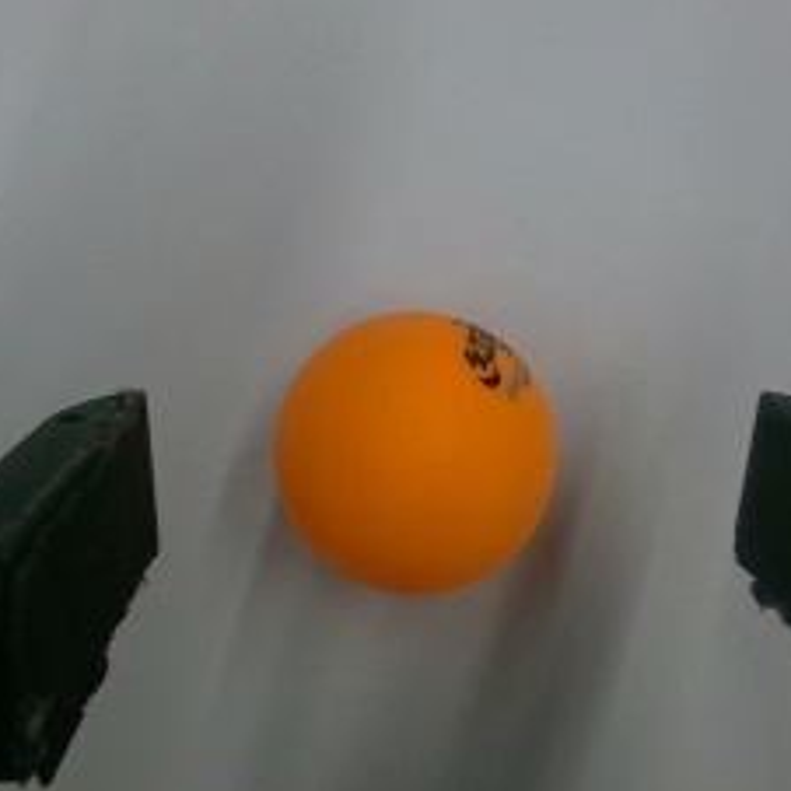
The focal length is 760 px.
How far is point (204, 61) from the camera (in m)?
0.155
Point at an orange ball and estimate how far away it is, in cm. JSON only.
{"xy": [421, 449], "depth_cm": 10.0}
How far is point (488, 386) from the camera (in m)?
0.101
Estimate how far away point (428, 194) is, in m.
0.146
